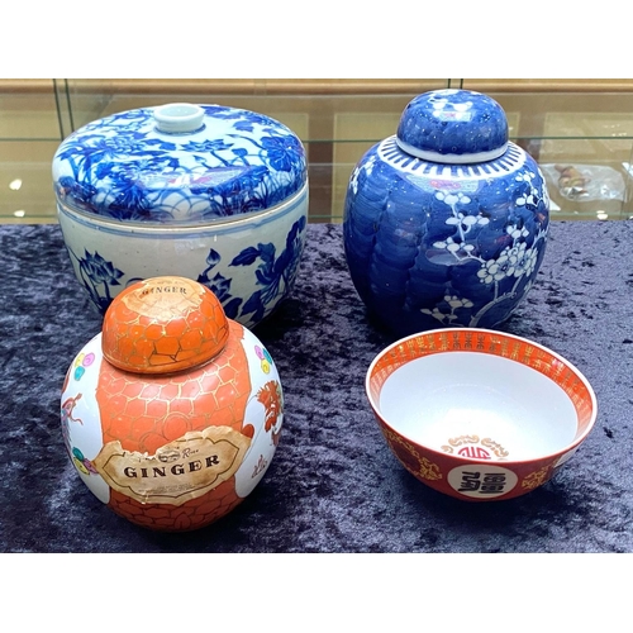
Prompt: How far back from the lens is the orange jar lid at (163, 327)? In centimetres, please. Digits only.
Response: 67.1

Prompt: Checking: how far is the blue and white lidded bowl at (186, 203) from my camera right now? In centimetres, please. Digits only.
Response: 78.2

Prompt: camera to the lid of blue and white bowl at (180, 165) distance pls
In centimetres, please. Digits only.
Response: 79.2

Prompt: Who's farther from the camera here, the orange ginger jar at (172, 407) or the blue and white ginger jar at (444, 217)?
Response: blue and white ginger jar

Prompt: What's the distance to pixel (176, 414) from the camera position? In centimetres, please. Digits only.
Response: 66.8

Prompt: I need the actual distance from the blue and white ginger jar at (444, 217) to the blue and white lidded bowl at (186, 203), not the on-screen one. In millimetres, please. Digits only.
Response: 178

